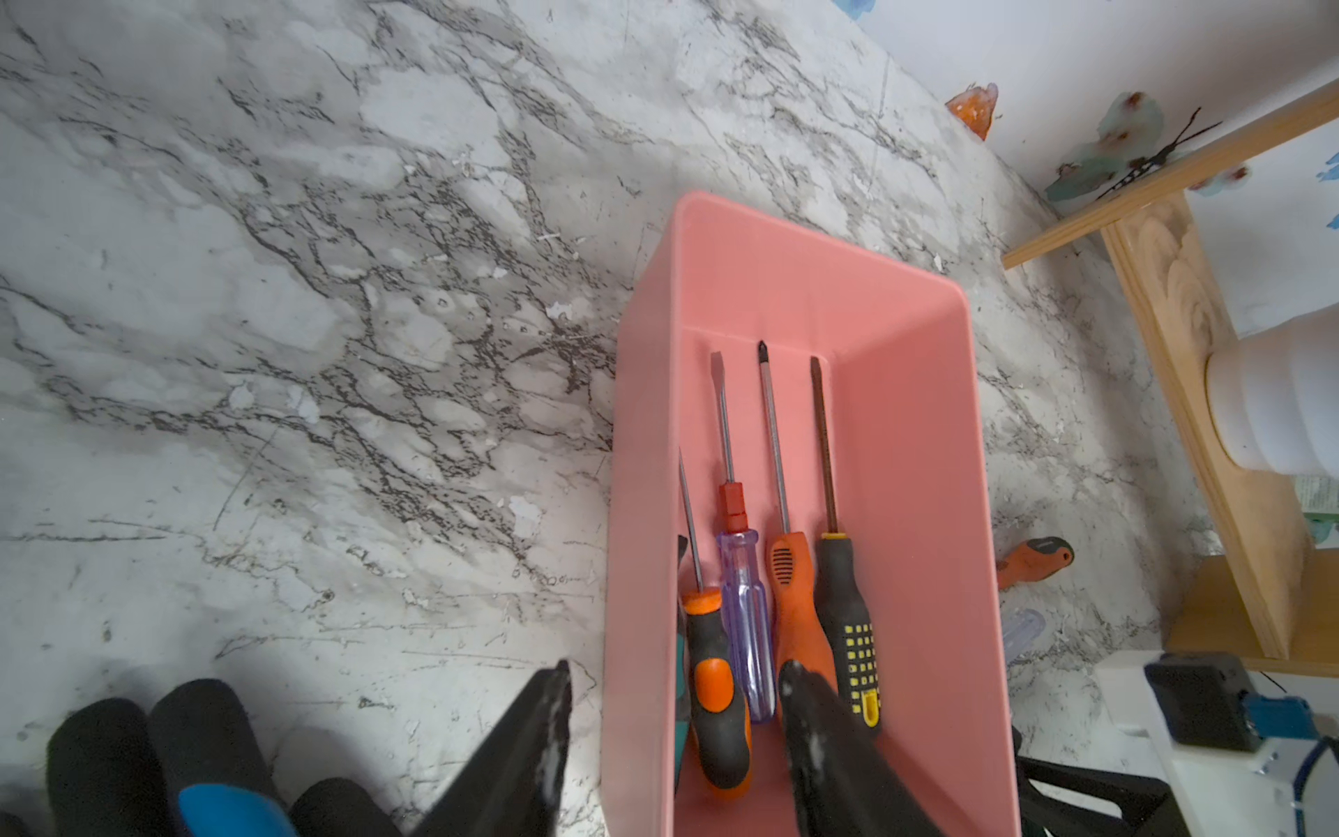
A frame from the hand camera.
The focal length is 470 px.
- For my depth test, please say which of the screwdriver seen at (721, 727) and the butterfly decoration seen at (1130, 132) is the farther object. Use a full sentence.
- Between the butterfly decoration seen at (1130, 132) and the screwdriver seen at (721, 727), the one that lies farther from the camera is the butterfly decoration.
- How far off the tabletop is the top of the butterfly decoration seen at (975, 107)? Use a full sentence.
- Measured up from the tabletop, the highest point of the butterfly decoration seen at (975, 107) is at 0.7 in.
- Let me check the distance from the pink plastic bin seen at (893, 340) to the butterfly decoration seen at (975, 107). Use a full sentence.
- The distance of the pink plastic bin seen at (893, 340) from the butterfly decoration seen at (975, 107) is about 12.0 in.
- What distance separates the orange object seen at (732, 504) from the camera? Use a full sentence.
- The orange object seen at (732, 504) is at a depth of 8.9 in.
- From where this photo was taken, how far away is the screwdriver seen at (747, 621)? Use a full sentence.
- The photo places the screwdriver seen at (747, 621) at a depth of 8.4 in.
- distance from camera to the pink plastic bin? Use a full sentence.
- In this image, the depth of the pink plastic bin is roughly 9.7 in.
